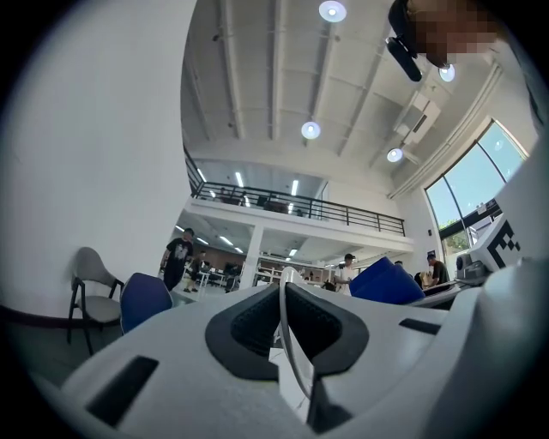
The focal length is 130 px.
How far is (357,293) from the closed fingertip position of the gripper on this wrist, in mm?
121

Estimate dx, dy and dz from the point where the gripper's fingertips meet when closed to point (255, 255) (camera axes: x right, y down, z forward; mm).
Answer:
(-601, 854, 3029)

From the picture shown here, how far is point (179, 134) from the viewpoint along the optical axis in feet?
4.140

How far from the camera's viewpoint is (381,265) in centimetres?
14.9

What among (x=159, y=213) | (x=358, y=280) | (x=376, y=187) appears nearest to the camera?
(x=358, y=280)

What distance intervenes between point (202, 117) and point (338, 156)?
5.962 m

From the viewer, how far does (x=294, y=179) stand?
19.870ft

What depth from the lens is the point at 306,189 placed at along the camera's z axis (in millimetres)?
6275

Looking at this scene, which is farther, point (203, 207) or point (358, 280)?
point (203, 207)

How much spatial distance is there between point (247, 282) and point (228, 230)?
9.052ft

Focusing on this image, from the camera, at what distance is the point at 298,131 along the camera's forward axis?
4.639 m

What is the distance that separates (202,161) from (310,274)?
6.079m

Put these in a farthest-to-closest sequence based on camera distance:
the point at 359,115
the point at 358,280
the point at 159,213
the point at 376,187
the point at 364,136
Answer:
the point at 376,187 → the point at 364,136 → the point at 359,115 → the point at 159,213 → the point at 358,280

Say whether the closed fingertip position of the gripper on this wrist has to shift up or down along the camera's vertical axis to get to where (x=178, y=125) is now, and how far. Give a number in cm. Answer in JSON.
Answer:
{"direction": "up", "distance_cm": 123.9}

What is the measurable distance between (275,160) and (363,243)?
4232 mm

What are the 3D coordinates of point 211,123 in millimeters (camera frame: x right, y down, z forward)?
(-2929, -4163, 4506)

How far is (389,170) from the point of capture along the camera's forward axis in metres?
4.593

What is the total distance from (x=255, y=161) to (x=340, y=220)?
3.799m

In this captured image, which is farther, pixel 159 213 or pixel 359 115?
pixel 359 115

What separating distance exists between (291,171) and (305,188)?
5.389 feet

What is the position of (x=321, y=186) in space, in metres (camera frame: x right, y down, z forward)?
(1.896, -1.455, 5.598)

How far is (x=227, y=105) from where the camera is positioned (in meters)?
3.873

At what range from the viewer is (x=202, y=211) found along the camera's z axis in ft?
11.998

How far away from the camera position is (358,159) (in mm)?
4835

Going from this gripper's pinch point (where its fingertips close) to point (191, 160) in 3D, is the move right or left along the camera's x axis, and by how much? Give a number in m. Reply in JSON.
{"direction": "left", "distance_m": 2.668}

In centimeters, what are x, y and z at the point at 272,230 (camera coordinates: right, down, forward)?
(-18.4, 31.8, 356.5)

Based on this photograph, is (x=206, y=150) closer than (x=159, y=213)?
No
